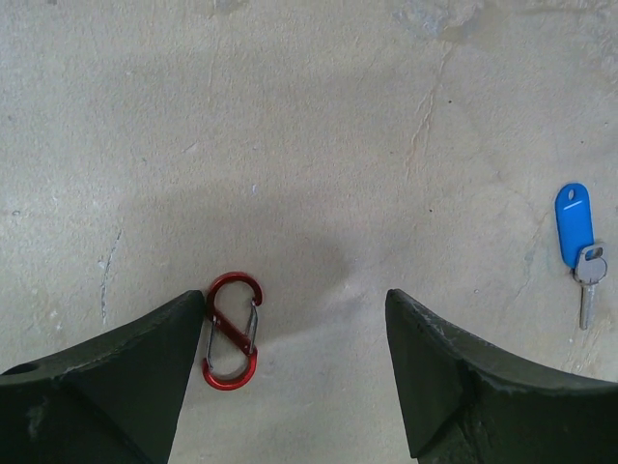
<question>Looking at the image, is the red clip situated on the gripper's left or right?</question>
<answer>Left</answer>
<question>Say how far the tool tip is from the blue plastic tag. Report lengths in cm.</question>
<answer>16.3 centimetres</answer>
